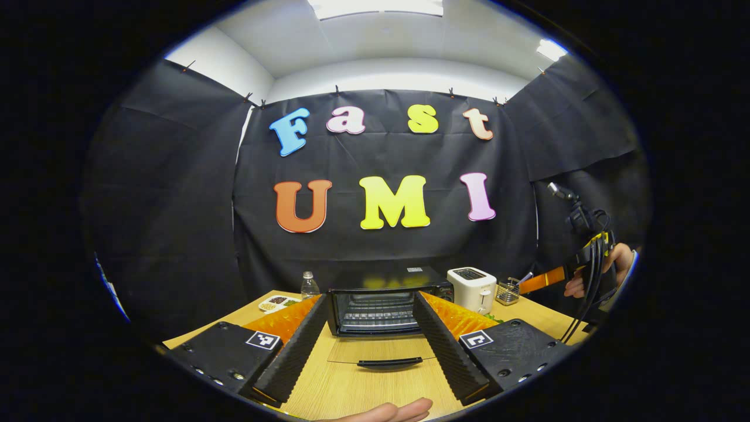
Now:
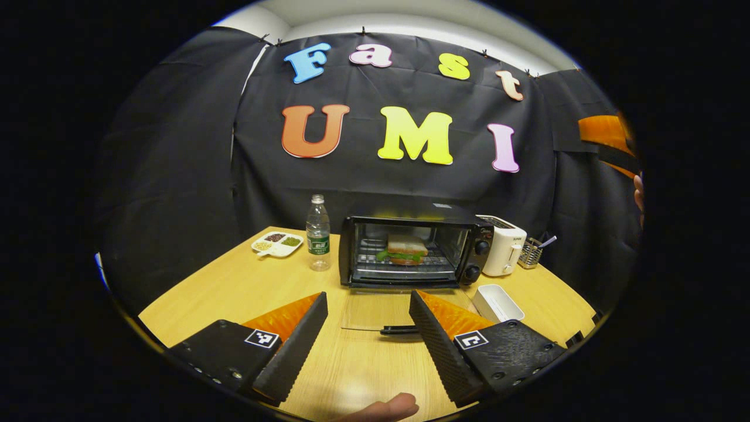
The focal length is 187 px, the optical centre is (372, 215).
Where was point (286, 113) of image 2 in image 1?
[277, 189]
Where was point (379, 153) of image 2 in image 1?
[362, 225]
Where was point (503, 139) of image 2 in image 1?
[476, 188]
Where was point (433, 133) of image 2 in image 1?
[409, 198]
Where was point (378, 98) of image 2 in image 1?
[356, 169]
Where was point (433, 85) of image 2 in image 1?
[404, 146]
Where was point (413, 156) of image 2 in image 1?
[393, 223]
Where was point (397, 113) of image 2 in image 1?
[374, 183]
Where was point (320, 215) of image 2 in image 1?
[311, 285]
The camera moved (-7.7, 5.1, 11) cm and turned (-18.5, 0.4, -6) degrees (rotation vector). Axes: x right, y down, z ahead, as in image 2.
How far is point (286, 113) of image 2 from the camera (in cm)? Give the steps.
Match in image 1: (277, 189)
Lens distortion: too large to triangulate
Depth: about 69.4 cm
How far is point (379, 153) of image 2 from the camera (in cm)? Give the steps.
Match in image 1: (362, 225)
Lens distortion: too large to triangulate
Depth: about 77.5 cm
